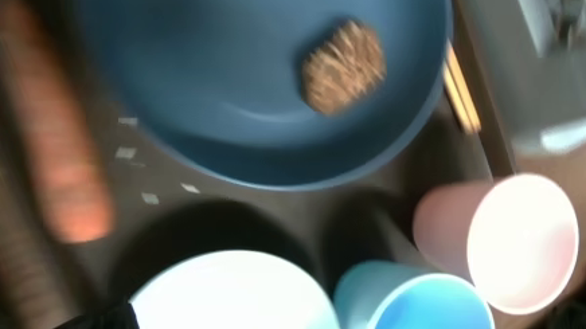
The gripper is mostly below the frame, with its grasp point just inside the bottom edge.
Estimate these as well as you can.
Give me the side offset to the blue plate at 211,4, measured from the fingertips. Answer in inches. left: 3.2 inches
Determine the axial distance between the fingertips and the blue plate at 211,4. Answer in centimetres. 21.0 centimetres
